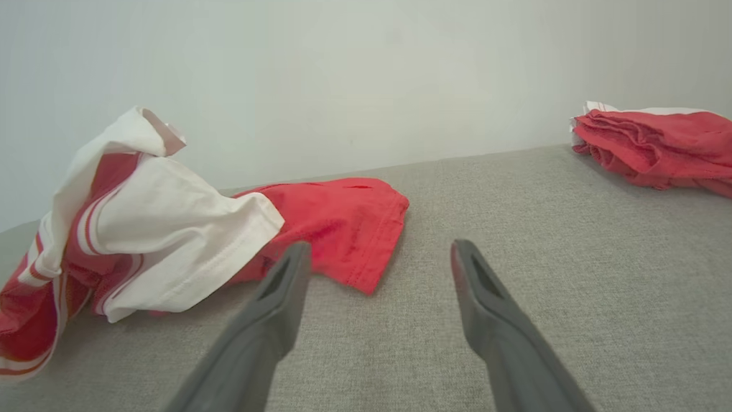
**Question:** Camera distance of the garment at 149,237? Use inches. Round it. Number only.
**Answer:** 9

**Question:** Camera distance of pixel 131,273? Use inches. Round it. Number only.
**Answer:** 9

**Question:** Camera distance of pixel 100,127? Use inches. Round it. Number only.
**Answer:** 26

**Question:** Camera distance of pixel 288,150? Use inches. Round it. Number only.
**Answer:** 25

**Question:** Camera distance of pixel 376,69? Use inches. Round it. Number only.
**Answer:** 22

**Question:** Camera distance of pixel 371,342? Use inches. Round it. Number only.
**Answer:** 8

